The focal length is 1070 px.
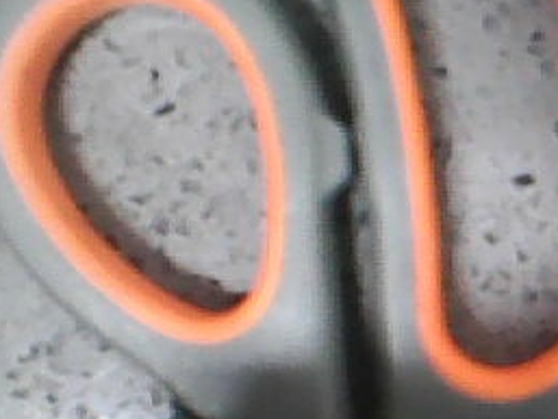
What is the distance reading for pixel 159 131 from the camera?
0.432 feet

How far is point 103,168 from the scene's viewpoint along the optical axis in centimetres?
13.2

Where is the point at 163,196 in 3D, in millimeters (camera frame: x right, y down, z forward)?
(-14, -2, 131)

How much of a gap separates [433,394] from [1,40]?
6.4cm

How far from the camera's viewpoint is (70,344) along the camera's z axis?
0.135 meters

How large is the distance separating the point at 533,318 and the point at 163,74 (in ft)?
0.174

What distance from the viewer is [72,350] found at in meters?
0.135

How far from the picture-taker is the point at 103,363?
13.4cm

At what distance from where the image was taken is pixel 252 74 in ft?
0.404

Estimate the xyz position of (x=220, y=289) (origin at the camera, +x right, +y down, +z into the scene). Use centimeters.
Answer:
(-0.7, 1.0, 12.9)

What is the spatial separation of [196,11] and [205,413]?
0.150ft

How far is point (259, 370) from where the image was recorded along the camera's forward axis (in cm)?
12.1

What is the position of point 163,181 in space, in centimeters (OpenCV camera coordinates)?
(-1.4, -0.3, 13.1)

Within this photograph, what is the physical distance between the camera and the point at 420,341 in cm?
11.9

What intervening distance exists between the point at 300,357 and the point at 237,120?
0.098ft

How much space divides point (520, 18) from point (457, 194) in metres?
0.022

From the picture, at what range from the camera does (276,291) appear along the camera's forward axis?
4.75 inches

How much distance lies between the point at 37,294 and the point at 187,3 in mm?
41
